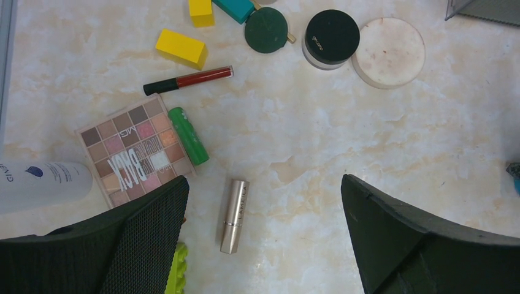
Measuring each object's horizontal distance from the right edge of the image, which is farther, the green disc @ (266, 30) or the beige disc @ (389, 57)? the green disc
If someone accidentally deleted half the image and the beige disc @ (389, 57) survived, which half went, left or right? left
